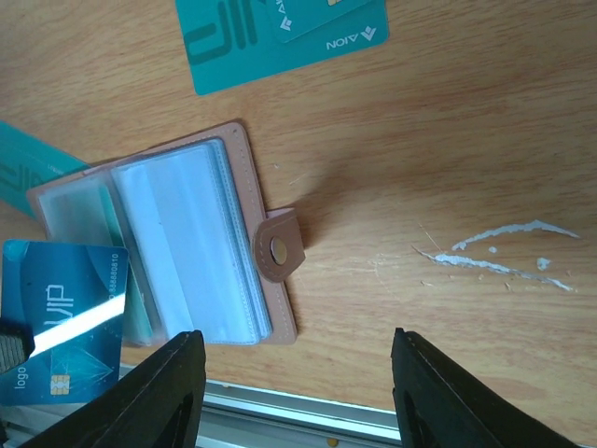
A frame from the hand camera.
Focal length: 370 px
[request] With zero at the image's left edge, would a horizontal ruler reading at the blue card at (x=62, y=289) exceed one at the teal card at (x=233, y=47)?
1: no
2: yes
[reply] 1: no
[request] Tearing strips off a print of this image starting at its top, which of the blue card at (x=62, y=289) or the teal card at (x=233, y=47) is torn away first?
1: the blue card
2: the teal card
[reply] 2: the teal card
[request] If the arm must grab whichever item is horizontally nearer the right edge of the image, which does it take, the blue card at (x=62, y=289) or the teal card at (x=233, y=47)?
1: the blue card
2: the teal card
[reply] 2: the teal card
